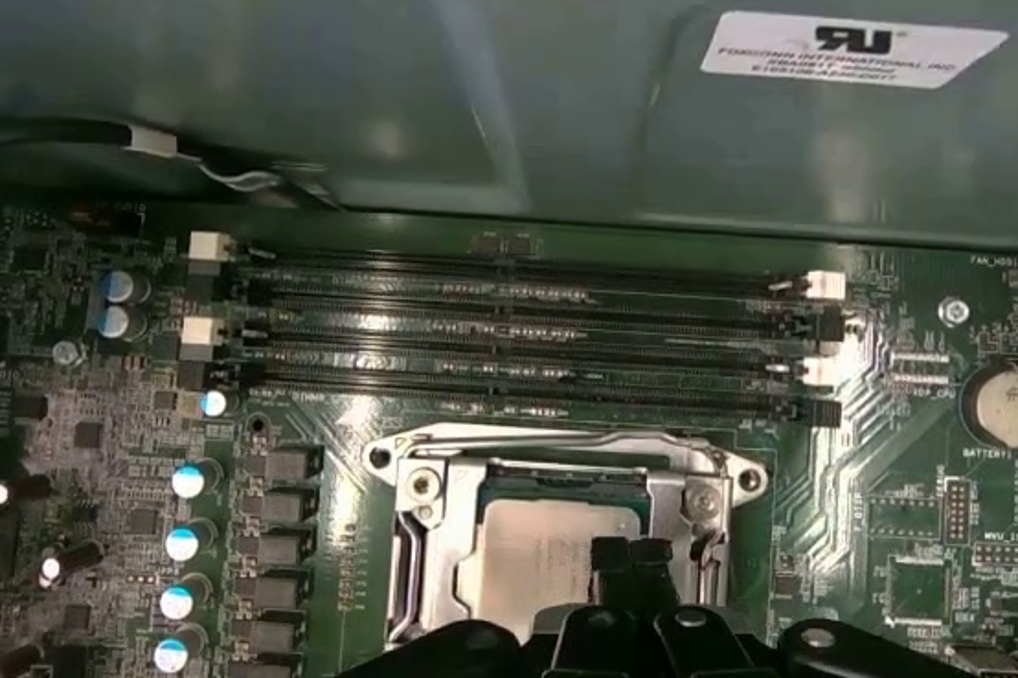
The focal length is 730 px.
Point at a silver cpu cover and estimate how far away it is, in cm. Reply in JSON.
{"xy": [504, 508], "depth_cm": 17.8}
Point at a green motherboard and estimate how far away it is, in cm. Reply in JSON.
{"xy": [921, 406], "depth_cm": 18.9}
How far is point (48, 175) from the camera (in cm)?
16.7
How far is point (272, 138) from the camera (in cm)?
14.3
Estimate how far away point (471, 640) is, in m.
0.107
